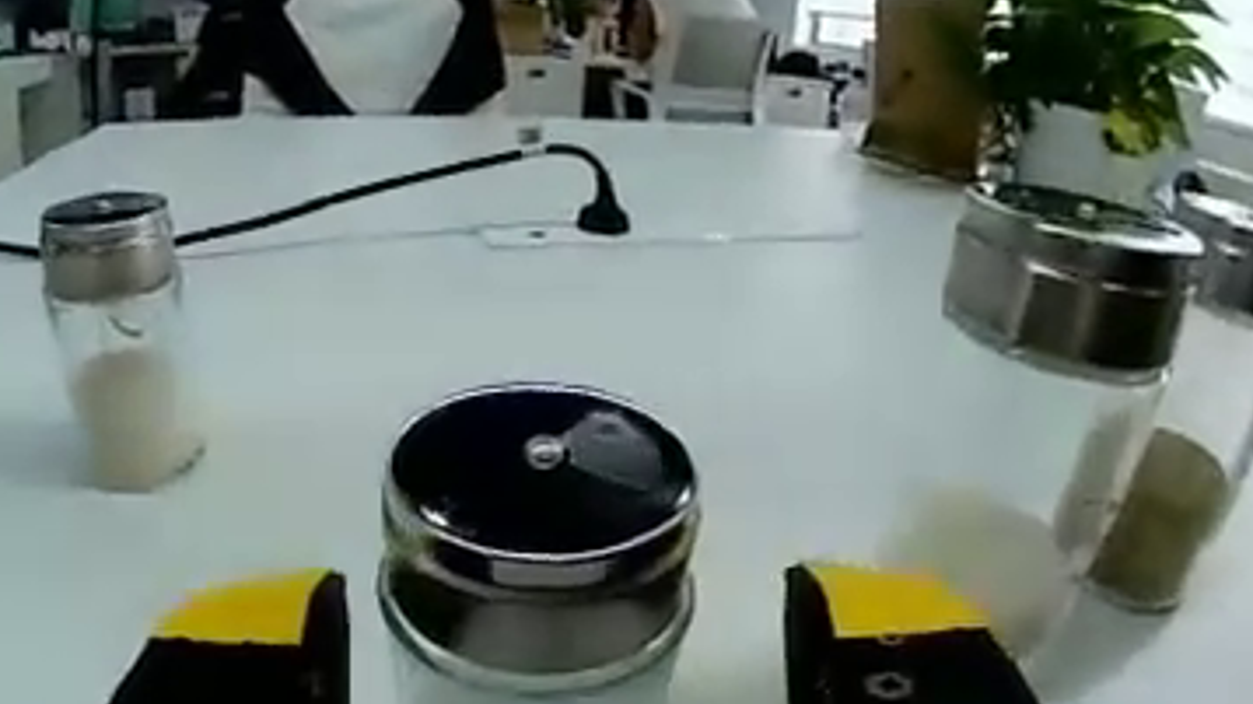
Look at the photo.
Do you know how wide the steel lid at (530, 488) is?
3.9 cm
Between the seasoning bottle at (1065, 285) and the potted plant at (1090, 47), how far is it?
81.3 cm
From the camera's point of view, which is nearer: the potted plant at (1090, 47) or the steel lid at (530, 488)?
The steel lid
